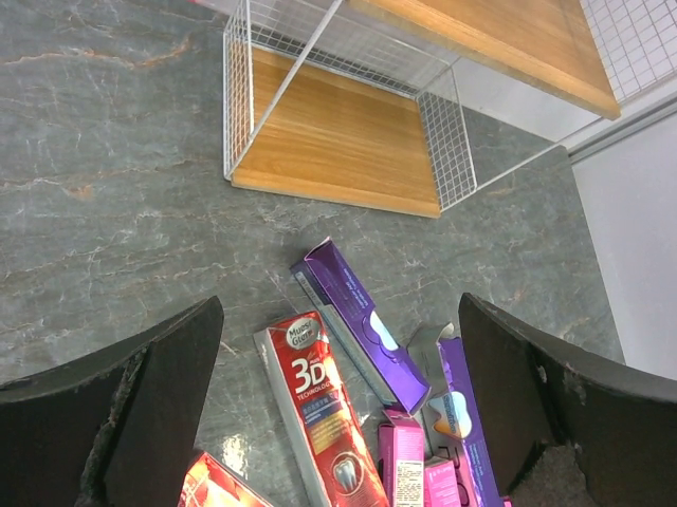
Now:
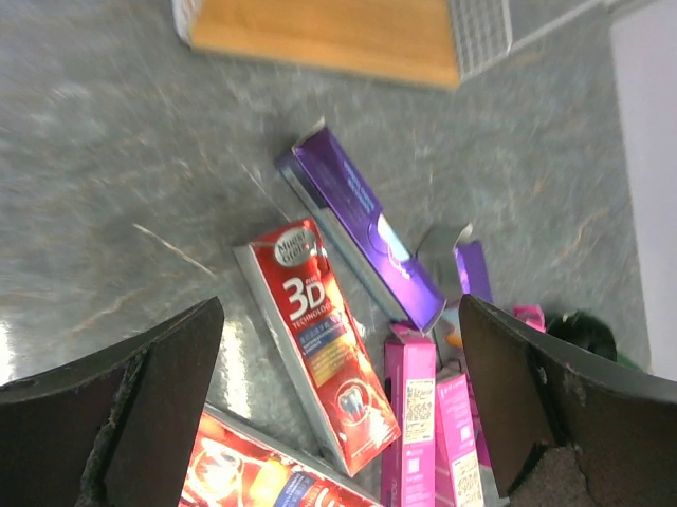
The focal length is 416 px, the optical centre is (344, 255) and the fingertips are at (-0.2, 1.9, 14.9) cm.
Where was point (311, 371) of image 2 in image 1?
[311, 439]
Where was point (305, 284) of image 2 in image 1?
[309, 364]
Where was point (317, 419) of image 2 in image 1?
[315, 488]
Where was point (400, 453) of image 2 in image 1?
out of view
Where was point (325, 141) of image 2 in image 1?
[330, 252]
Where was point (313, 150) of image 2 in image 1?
[320, 259]
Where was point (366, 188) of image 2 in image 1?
[361, 289]
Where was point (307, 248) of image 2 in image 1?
[312, 335]
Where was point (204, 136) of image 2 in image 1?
[239, 247]
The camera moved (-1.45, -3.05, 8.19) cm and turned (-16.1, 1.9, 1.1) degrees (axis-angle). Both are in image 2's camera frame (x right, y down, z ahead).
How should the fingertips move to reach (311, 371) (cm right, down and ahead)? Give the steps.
Same point in image 1: (311, 439)
Lens distortion: small
Corrected for the turn = (311, 439) rotated by (16.1, -1.9, -1.1) degrees = (302, 313)
Shift in y = 313 - 371 = -58 px
Pixels from centre = 313 - 255 = 58 px
Depth = (focal length * move down - pixels from centre * move ahead) / shift = (416 * (-3.05) - 58 * 8.19) / (-58) = (-1268.8 - 475.02) / (-58) = -1743.82 / (-58) = 30.1 cm
Right of the camera = (x - centre x) * depth / focal length = (311 - 344) * 30.1 / 416 = -2.4 cm
Down from the camera = (y - centre y) * depth / focal length = (371 - 255) * 30.1 / 416 = 8.4 cm
From the fingertips = (right, down, depth) - fingertips = (-2.4, 8.4, 30.1) - (-0.2, 1.9, 14.9) = (-2.2, 6.5, 15.2) cm
If I closed now, would that point be between the fingertips? no
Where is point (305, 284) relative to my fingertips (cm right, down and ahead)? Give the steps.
Same point in image 1: (309, 364)
Lens distortion: small
Corrected for the turn = (309, 364) rotated by (16.1, -1.9, -1.1) degrees = (297, 246)
Shift in y = 246 - 284 = -38 px
Pixels from centre = 246 - 255 = -9 px
Depth = (focal length * move down - pixels from centre * move ahead) / shift = (416 * (-3.05) - (-9) * 8.19) / (-38) = (-1268.8 - (-73.71)) / (-38) = -1195.09 / (-38) = 31.4 cm
Right of the camera = (x - centre x) * depth / focal length = (305 - 344) * 31.4 / 416 = -2.9 cm
Down from the camera = (y - centre y) * depth / focal length = (284 - 255) * 31.4 / 416 = 2.2 cm
From the fingertips = (right, down, depth) - fingertips = (-2.9, 2.2, 31.4) - (-0.2, 1.9, 14.9) = (-2.7, 0.3, 16.5) cm
If I closed now, would that point be between the fingertips? no
